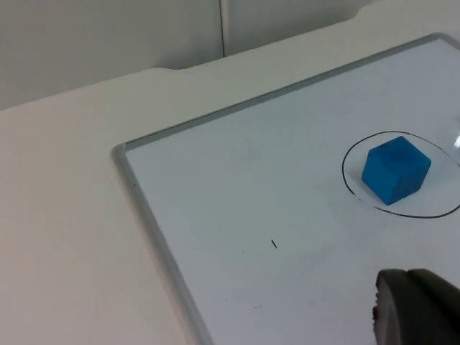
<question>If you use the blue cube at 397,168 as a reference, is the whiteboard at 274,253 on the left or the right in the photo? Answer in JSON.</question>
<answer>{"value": "left"}</answer>
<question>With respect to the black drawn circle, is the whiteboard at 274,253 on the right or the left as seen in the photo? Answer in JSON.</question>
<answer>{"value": "left"}</answer>
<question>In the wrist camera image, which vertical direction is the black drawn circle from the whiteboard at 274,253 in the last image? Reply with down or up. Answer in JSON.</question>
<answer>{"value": "up"}</answer>
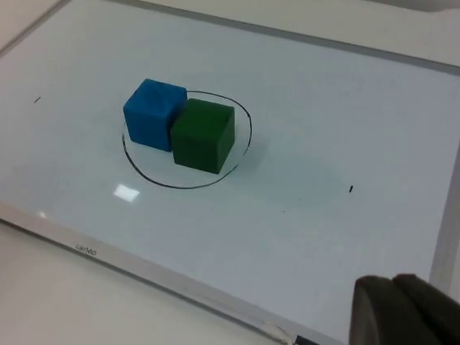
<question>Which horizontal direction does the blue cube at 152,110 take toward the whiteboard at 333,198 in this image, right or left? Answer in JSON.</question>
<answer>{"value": "right"}</answer>
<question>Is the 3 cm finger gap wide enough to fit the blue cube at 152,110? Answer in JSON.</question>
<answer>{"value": false}</answer>
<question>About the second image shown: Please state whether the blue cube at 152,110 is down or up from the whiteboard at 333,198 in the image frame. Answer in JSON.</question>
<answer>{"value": "up"}</answer>
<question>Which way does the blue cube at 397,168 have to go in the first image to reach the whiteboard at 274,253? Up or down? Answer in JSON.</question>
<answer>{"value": "down"}</answer>
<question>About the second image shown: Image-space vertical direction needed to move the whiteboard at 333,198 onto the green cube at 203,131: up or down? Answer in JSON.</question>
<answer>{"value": "up"}</answer>
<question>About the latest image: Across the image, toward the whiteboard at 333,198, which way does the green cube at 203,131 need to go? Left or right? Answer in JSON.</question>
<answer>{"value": "right"}</answer>
